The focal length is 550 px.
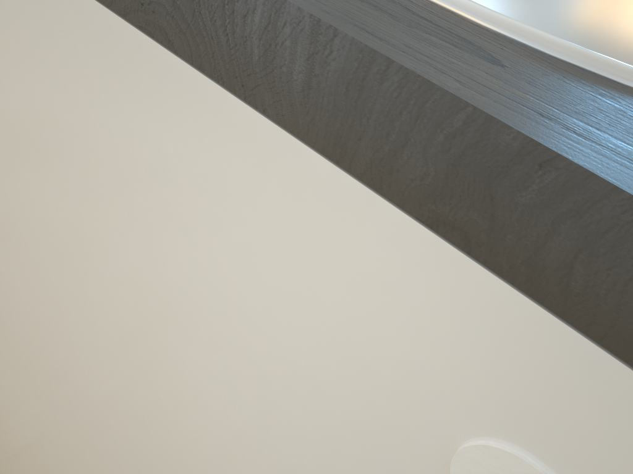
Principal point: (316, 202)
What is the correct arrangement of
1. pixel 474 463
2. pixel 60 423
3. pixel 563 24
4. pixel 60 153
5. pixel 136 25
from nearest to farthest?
pixel 474 463 < pixel 136 25 < pixel 60 153 < pixel 60 423 < pixel 563 24

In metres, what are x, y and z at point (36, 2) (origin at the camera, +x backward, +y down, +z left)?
(-0.26, -0.09, 0.13)

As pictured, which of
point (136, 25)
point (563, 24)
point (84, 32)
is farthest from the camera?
point (563, 24)

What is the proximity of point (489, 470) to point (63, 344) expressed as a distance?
1.08 feet

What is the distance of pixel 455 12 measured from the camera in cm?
20

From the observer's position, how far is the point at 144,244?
0.90 ft

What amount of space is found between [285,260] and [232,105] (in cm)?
6

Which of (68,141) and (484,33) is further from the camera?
(68,141)

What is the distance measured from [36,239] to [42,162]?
0.07 metres

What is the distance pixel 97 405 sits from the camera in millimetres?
404

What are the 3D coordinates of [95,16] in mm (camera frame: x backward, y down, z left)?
(-232, -79, 94)

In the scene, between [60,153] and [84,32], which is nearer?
[84,32]

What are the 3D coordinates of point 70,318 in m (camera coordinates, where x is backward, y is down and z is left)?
(-0.38, 0.08, 0.17)

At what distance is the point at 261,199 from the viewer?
0.21m

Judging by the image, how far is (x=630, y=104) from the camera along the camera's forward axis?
0.18 meters

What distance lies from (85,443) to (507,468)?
40 cm

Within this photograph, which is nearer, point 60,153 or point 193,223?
point 193,223

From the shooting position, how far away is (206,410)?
0.30 metres

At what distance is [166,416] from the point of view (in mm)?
334

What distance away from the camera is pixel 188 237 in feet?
0.81

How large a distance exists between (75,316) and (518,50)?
0.32 meters

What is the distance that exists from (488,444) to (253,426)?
0.13 metres

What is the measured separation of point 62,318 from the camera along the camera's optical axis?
0.39 m
